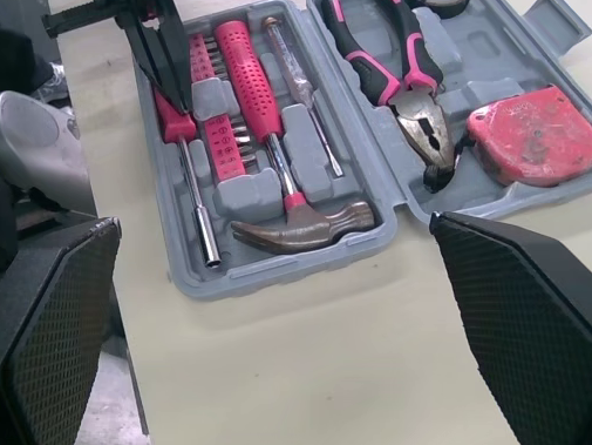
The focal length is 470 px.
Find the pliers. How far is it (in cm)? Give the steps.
Position in the image: (412, 99)
Endpoints: (369, 100), (437, 65)
Size in the image = √((437 - 369)² + (100 - 65)²) = 76 px
True size ≈ 4.8 cm
Depth = focal length · true size / size in the image = 470 · 4.8 / 76 = 29.7 cm
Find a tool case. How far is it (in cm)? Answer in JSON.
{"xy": [495, 54], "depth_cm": 29.4}
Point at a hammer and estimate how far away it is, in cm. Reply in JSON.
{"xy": [310, 230], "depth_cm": 24.6}
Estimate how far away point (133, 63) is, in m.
0.316
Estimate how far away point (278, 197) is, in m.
0.259
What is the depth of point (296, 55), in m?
0.314
